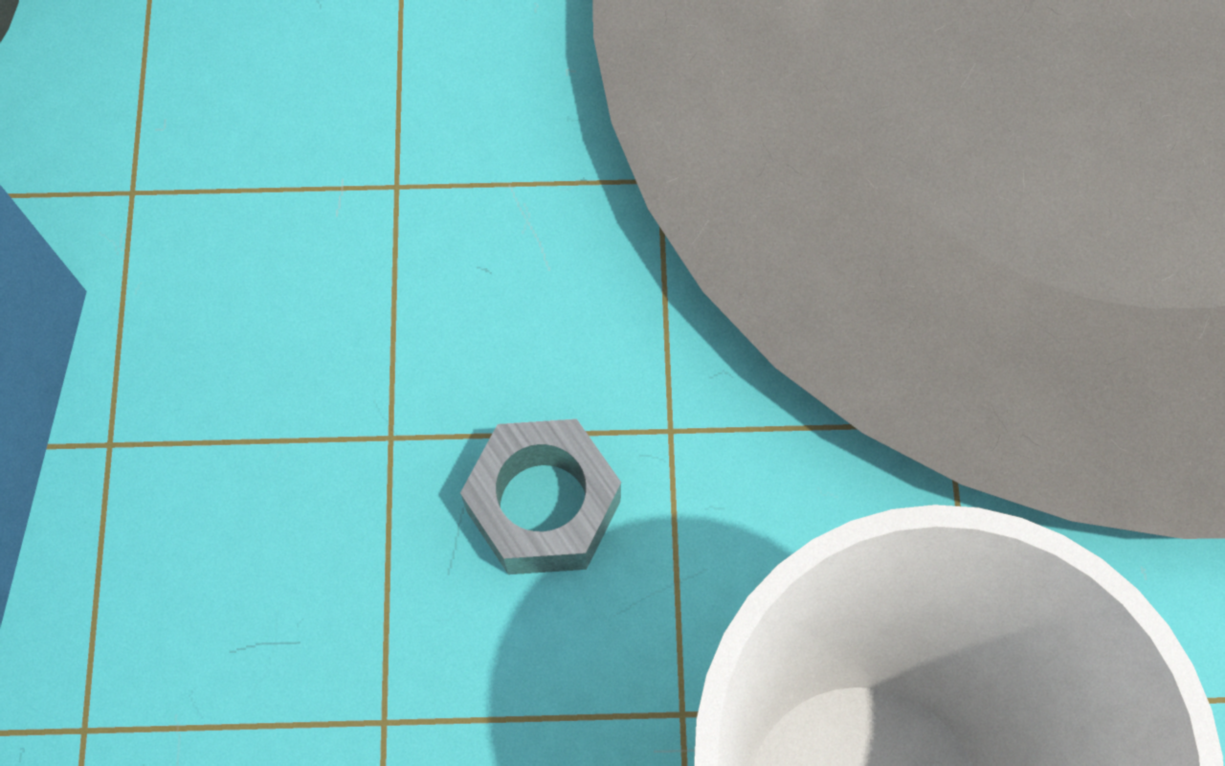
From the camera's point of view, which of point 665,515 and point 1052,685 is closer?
point 1052,685

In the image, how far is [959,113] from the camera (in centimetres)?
31.7

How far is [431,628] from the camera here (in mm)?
284

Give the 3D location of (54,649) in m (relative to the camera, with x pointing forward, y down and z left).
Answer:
(0.283, 0.050, 0.104)

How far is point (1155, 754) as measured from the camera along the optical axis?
0.686 feet

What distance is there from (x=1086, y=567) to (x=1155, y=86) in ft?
0.496

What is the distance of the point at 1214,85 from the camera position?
320 mm

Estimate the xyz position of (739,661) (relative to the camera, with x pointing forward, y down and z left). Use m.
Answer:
(0.204, 0.037, -0.017)

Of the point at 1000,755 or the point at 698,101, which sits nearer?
the point at 1000,755

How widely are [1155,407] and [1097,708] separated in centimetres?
8.4

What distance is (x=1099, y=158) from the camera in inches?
12.35

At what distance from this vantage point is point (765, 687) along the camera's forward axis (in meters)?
0.241

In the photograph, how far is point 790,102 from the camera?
0.313 metres

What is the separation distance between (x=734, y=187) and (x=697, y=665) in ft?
0.308

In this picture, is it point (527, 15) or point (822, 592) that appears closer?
point (822, 592)

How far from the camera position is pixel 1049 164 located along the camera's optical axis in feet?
1.028

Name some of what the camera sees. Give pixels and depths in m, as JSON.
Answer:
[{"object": "nut", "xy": [523, 455], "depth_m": 0.286}]

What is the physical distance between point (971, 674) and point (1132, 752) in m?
0.040
